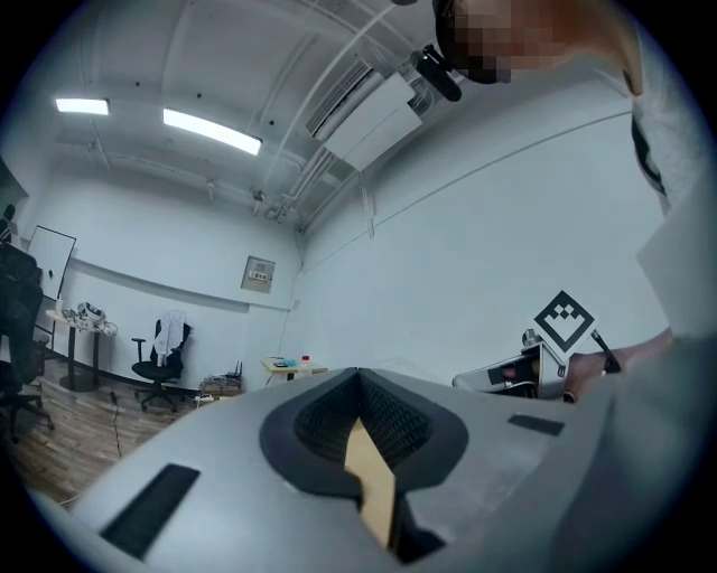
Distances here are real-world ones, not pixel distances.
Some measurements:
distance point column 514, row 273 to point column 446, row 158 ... 1.15 meters.
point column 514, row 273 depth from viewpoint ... 0.70 meters.
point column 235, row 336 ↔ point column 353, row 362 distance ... 1.94 meters.
